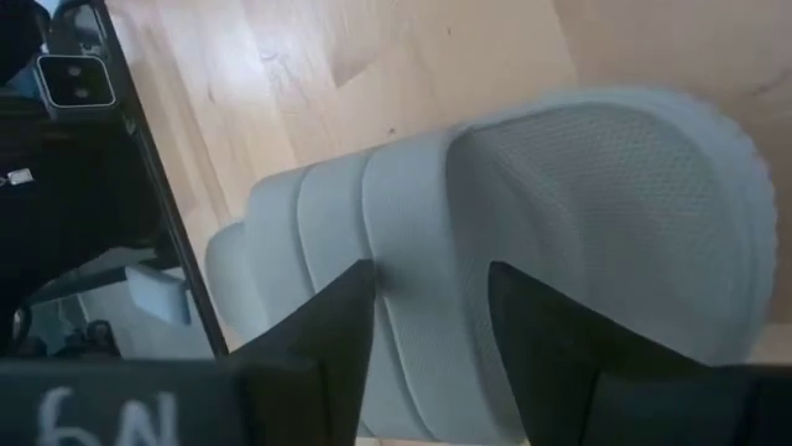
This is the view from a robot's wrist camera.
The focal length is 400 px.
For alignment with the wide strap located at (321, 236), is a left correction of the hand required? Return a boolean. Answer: true
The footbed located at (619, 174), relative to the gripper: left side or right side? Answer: right
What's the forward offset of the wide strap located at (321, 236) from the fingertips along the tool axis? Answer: 1.1 cm
